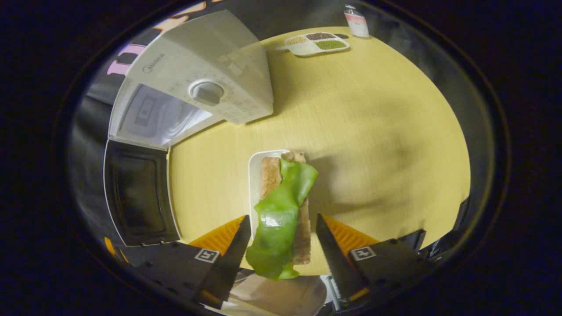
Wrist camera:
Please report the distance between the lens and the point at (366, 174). About 186 mm.
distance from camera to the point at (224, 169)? About 280 mm.
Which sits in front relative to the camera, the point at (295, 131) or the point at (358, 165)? The point at (358, 165).
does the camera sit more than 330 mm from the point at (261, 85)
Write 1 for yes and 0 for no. 0
